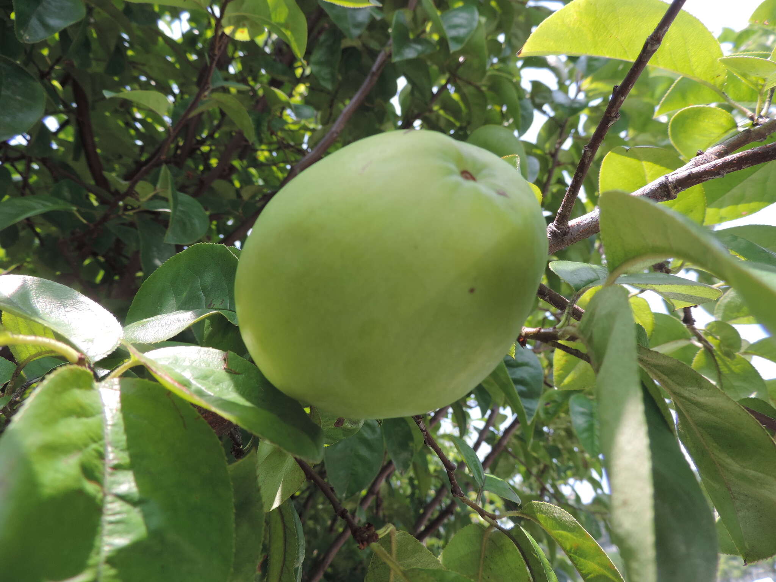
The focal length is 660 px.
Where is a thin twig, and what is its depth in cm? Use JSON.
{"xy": [339, 510], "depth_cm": 29.7}
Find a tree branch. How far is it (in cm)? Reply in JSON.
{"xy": [320, 143], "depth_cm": 53.6}
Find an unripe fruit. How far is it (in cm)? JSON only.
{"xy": [391, 275], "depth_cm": 17.4}
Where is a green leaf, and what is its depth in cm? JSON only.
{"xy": [236, 396], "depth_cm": 18.9}
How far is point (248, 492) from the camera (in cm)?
23.5
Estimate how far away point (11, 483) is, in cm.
15.7
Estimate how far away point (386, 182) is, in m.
0.180
